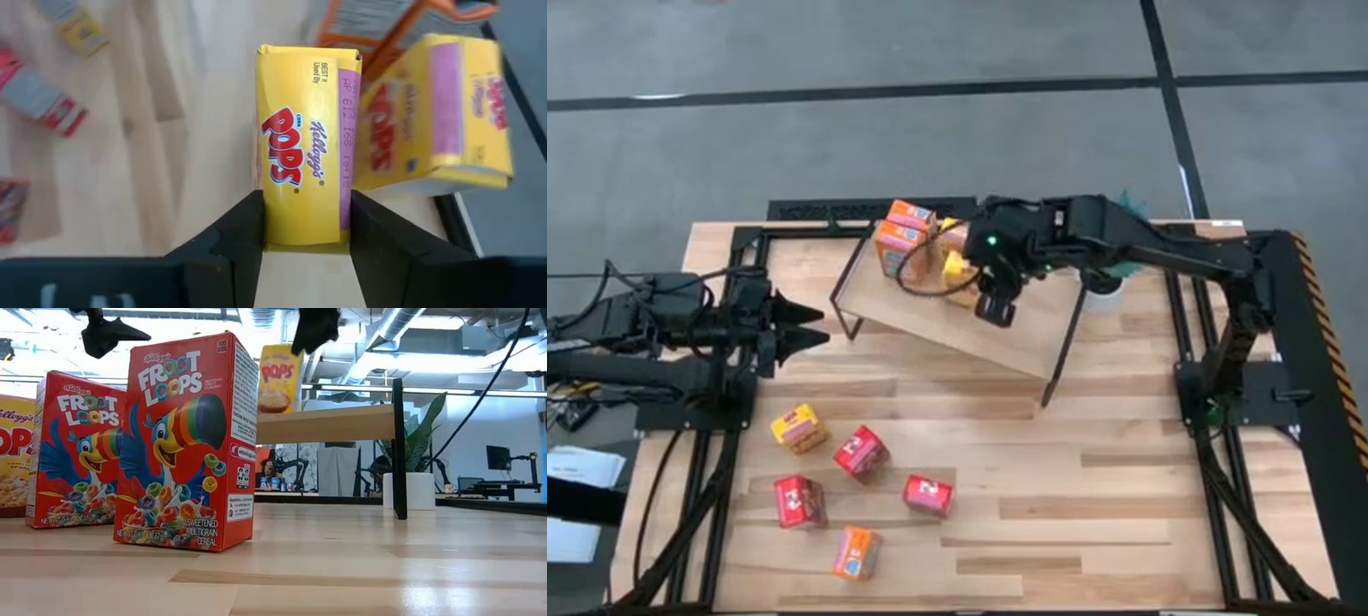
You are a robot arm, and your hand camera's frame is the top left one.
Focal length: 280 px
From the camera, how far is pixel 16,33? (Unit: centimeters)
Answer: Its depth is about 37.4 cm.
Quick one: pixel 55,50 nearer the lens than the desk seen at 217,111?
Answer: No
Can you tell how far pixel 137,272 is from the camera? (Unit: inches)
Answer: Roughly 1.3 in.
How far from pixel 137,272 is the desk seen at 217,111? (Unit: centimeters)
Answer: Roughly 21.0 cm.
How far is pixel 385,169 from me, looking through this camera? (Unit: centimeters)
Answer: That's 15.3 cm.
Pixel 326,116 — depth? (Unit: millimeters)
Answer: Estimated at 95 mm.
